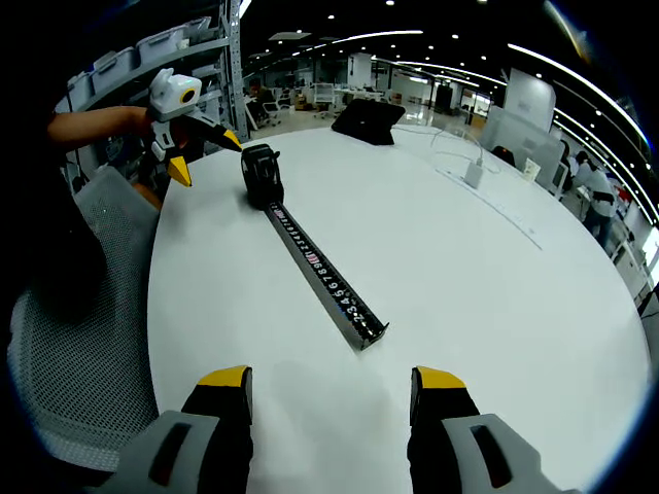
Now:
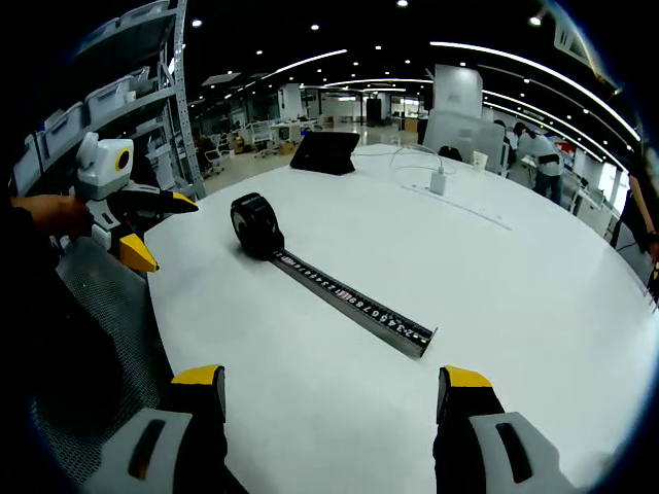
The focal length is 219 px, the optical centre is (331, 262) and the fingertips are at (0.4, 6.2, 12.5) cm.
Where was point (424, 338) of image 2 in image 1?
[372, 331]
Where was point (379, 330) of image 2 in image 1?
[330, 305]
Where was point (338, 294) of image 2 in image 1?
[307, 256]
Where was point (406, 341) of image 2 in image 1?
[350, 326]
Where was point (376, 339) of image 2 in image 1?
[325, 314]
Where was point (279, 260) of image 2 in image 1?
[272, 212]
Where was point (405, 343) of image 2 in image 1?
[349, 328]
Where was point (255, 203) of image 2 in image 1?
[261, 153]
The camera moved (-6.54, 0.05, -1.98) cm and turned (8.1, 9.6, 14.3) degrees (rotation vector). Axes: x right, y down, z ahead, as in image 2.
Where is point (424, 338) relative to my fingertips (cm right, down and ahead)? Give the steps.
In image 1: (372, 331)
Lens distortion: too large to triangulate
Depth ≈ 17.9 cm
Right of the camera ≈ 8.5 cm
Down from the camera ≈ 7.0 cm
From the fingertips = (right, down, depth) - fingertips = (8.5, 7.0, 17.9) - (0.4, 6.2, 12.5) = (8.1, 0.8, 5.4) cm
Between the fingers? no
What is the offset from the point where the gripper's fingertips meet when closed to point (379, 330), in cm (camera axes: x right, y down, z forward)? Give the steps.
In image 1: (330, 305)
Lens distortion: small
Without the rotation = (330, 305) rotated by (-8.1, -9.6, -14.3) degrees = (308, 342)
Shift in x = 308 - 379 = -71 px
Pixels from centre = 308 - 331 = -23 px
Depth = (focal length · move right - pixels from centre · move ahead) / shift = (219 · (-6.54) - (-23) · (-1.98)) / (-71) = (-1432.26 - 45.54) / (-71) = -1477.8 / (-71) = 20.8 cm
Right of the camera ≈ 4.8 cm
Down from the camera ≈ 6.8 cm
From the fingertips = (right, down, depth) - fingertips = (4.8, 6.8, 20.8) - (0.4, 6.2, 12.5) = (4.4, 0.6, 8.3) cm
Between the fingers? no
